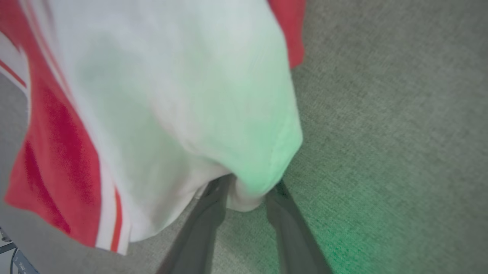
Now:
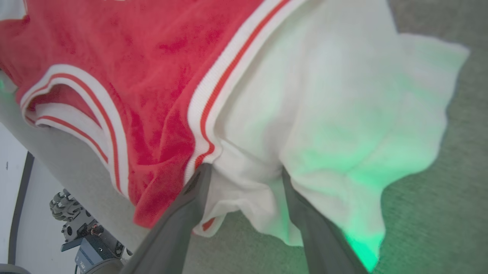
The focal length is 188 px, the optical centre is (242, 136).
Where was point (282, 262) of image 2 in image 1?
out of view
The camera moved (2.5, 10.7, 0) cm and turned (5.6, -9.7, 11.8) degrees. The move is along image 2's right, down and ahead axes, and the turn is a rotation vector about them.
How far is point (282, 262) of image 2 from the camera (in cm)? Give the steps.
In image 1: out of view, so can't triangulate
Depth ≈ 9.9 cm
